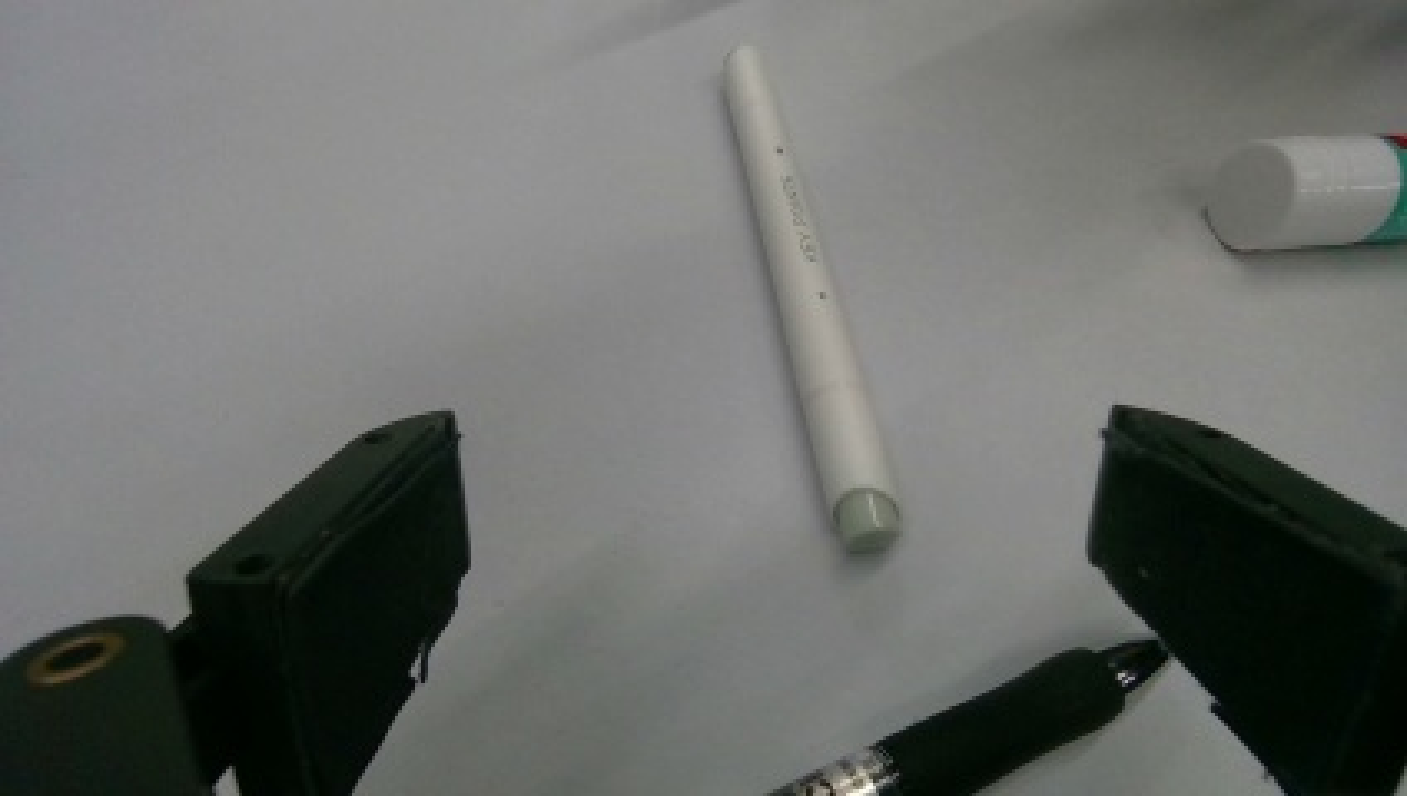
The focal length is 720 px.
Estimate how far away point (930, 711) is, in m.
0.116
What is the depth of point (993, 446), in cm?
14.4
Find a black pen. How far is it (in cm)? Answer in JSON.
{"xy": [963, 747], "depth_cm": 10.4}
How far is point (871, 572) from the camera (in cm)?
12.9
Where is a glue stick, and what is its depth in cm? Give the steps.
Pixel: (1305, 190)
Edges: (1307, 137), (1307, 243)
Span in pixels = 243 - 137 = 106 px
Physical span ~ 2.4 cm
Distance from the camera = focal length * physical span / span in pixels = 720 * 2.4 / 106 = 16.3 cm
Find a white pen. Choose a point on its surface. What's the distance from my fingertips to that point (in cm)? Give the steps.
Where the fingertips would meet: pixel (765, 446), depth ~ 11.4 cm
White pen: pixel (847, 449), depth ~ 13.0 cm
Ahead = object depth - fingertip depth = 13.0 - 11.4 = 1.6 cm
Right of the fingertips ~ 1.6 cm
Down from the fingertips ~ 0.2 cm
Total distance = sqrt(ahead**2 + right**2 + down**2) = sqrt(1.6**2 + 1.6**2 + 0.2**2) = 2.3 cm
